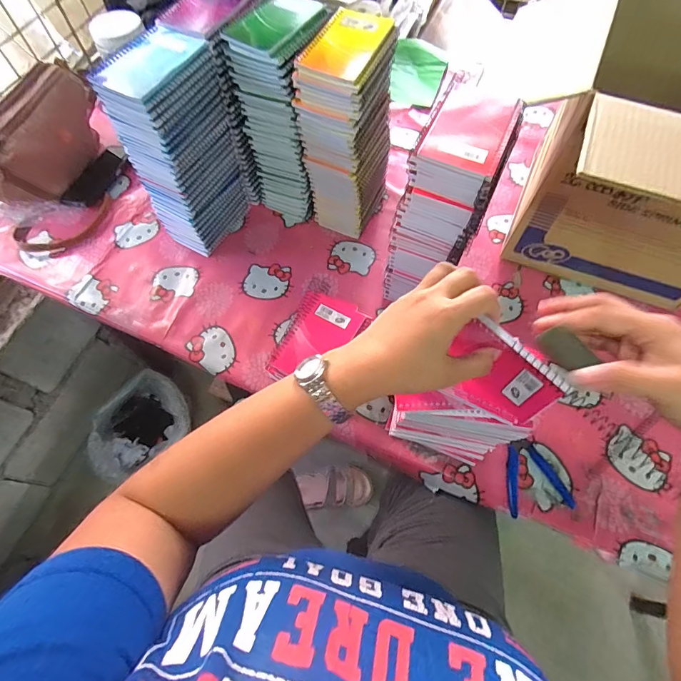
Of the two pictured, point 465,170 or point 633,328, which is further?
point 465,170

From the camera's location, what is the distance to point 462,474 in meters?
0.55

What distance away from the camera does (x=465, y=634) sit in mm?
263

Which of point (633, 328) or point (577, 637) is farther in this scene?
point (577, 637)

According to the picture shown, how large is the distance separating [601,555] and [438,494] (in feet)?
0.68

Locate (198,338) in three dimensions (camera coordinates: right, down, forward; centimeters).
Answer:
(-22.9, -0.3, 64.5)

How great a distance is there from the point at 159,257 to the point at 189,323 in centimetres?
15.5

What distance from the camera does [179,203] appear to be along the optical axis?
2.024 feet

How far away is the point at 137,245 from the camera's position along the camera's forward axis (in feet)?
2.40

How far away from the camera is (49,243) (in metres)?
0.73

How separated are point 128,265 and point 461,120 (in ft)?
1.90

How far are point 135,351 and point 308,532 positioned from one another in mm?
830

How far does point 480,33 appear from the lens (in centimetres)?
139.8

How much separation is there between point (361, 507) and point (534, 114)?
1071 mm

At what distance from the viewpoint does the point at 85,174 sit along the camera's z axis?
0.81m

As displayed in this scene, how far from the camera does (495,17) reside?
1429mm

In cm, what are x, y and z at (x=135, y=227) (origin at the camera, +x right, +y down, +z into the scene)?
(-37.9, -21.0, 74.3)

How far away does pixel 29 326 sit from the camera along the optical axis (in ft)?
3.02

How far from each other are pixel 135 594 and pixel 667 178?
53.2cm

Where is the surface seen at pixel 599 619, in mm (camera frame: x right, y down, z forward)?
(669, 723, 1037)

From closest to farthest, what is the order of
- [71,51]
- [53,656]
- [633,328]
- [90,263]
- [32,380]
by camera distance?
[53,656] → [633,328] → [90,263] → [71,51] → [32,380]

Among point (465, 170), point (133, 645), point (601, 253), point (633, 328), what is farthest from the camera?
point (601, 253)

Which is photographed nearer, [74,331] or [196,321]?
[196,321]
